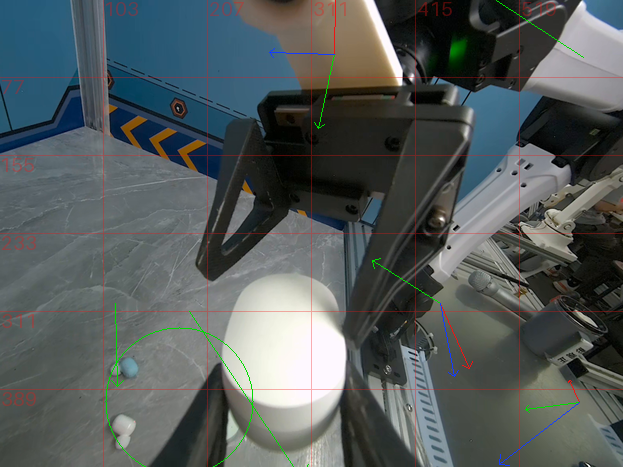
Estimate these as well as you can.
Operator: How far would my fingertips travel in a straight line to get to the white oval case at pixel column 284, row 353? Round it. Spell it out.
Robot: Two centimetres
